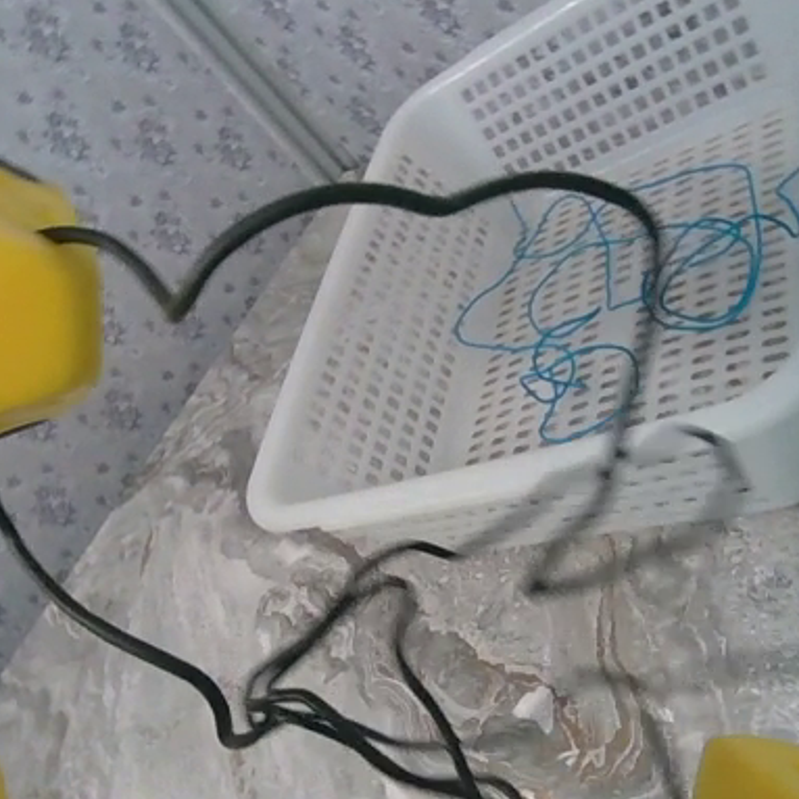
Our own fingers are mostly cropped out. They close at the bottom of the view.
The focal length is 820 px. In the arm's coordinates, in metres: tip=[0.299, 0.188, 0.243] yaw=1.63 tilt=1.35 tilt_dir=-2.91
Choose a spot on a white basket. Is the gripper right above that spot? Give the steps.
White basket: at (359, 462)
Spot straight below the gripper: below the picture
Gap right in the picture ~ -0.114 m
Gap up in the picture ~ 0.282 m
Picture right, in the arm's axes = (cos(yaw), sin(yaw)) = (cos(1.63), sin(1.63)) = (-0.059, 0.998)
Picture up, in the arm's axes = (-sin(yaw), cos(yaw)) = (-0.998, -0.059)
Move = gap right * picture right + gap up * picture up = -0.114 * (-0.059, 0.998) + 0.282 * (-0.998, -0.059) = (-0.275, -0.130) m
Target = tip + move = (0.299, 0.188) + (-0.275, -0.130) = (0.024, 0.058) m
Length of the move = sqrt((-0.275)**2 + (-0.130)**2) = 0.304 m
Lined up (within 0.02 m)? 0.304 >= 0.02, so no
